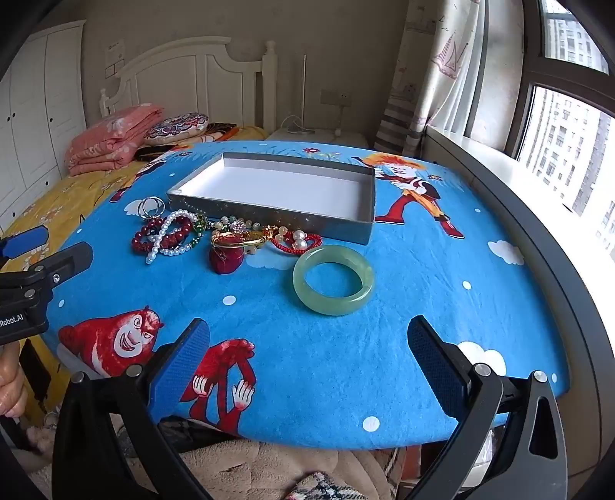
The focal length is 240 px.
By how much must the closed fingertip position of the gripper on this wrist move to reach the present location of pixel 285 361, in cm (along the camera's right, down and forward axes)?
(-2.0, 4.7, 4.2)

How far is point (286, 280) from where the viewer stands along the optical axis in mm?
231

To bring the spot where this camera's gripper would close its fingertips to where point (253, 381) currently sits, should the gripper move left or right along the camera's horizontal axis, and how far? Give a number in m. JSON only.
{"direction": "left", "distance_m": 0.044}

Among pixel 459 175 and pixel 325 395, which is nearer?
pixel 325 395

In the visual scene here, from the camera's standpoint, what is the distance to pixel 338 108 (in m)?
1.161

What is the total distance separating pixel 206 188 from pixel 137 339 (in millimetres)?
270

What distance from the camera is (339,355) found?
0.581 ft

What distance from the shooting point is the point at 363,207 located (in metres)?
0.331

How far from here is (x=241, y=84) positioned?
1084 millimetres

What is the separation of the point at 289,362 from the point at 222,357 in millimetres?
54

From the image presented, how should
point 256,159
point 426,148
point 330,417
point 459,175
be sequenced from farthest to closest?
point 426,148, point 459,175, point 256,159, point 330,417

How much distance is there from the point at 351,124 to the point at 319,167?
3.424ft

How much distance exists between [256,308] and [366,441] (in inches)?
5.76

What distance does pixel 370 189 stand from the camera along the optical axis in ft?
1.160

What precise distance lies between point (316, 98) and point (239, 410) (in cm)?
140.9

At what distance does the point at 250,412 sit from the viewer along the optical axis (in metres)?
0.139

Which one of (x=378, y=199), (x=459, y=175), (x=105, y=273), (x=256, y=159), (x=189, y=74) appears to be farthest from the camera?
(x=189, y=74)

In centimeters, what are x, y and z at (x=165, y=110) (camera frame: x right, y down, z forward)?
(-98.4, -98.1, 117.8)

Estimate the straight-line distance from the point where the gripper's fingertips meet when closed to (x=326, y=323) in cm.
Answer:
7.4

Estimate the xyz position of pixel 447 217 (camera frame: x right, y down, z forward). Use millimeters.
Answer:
(226, -59, 338)

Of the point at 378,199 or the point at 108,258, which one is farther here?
the point at 378,199

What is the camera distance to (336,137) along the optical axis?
3.706 ft

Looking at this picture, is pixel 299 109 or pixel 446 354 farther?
pixel 299 109

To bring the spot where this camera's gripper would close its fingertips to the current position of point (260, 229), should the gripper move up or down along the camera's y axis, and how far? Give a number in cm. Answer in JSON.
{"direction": "up", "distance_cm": 6.6}

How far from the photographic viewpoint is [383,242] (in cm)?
28.2

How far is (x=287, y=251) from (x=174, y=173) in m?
0.350

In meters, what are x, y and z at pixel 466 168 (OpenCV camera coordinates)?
(0.408, -0.223, 0.491)
